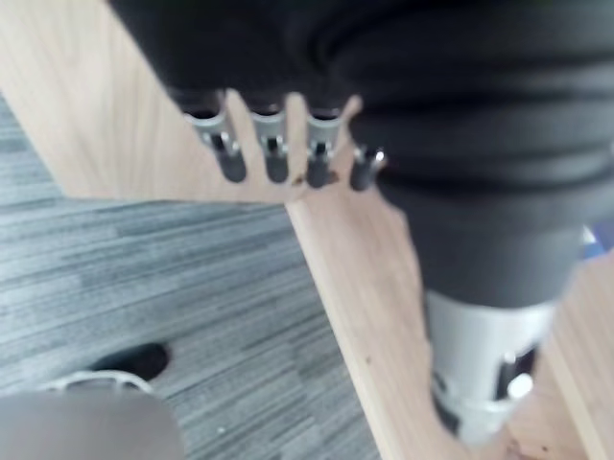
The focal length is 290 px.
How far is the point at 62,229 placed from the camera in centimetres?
52.5

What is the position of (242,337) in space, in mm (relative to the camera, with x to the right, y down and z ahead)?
(-148, 207, 602)

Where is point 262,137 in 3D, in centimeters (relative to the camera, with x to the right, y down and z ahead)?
(-2.5, -4.9, 14.1)

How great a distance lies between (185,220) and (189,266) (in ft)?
0.330

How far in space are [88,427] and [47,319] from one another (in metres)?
0.479

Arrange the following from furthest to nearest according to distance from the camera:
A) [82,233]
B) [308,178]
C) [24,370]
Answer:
[82,233] → [24,370] → [308,178]

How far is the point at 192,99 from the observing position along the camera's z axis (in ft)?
0.289

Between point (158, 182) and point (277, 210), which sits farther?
point (277, 210)

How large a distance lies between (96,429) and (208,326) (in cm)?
46.5

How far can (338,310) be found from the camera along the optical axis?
0.658 metres

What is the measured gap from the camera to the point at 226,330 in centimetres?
59.3

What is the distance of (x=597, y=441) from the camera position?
11.75 inches

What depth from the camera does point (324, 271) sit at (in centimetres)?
66.6

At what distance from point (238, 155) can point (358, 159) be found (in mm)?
63

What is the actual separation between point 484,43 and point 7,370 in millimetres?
673

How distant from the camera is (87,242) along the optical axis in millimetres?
535

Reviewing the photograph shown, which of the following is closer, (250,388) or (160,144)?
(160,144)

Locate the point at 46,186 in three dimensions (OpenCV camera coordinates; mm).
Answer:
(-489, -94, 533)

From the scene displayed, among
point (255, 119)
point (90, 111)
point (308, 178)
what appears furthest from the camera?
point (90, 111)

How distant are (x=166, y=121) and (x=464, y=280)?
0.393m

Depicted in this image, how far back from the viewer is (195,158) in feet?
1.446

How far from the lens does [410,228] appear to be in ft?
0.180

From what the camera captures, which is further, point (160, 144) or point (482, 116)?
point (160, 144)
